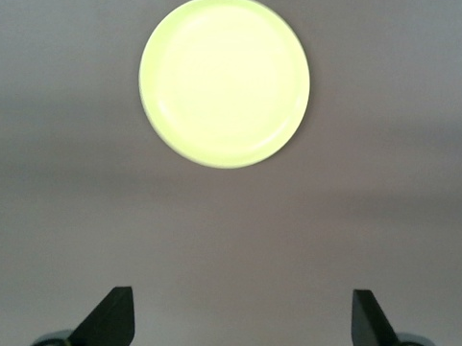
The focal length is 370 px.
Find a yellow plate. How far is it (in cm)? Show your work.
Location: (225, 73)
Endpoints: (139, 81), (308, 81)
Size in pixels = 308 - 139 = 169 px
Real size ≈ 18.4 cm
Depth = focal length · real size / size in pixels = 370 · 18.4 / 169 = 40.3 cm
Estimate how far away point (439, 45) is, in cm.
40.1
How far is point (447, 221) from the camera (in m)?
0.46
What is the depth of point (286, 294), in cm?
49.2
